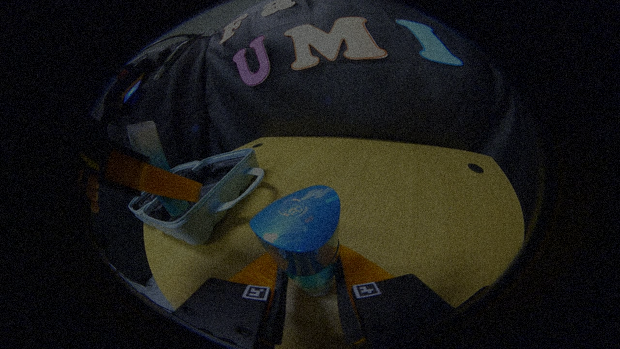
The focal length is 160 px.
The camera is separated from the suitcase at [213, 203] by 9.5 inches.
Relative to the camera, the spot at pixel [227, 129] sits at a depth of 37.9 inches.
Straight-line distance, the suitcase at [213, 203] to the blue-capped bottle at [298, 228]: 9.7 inches.
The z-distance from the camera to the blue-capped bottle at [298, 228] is 2.6 inches.
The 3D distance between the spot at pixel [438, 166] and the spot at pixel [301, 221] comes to 16.1 inches.
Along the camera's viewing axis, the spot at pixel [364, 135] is 21.3 inches out.
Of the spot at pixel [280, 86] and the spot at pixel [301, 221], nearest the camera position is the spot at pixel [301, 221].
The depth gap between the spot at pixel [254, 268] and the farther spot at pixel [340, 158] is 13.6 inches.
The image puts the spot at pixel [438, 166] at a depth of 11.8 inches.
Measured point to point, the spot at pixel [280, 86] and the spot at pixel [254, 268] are 28.4 inches apart.
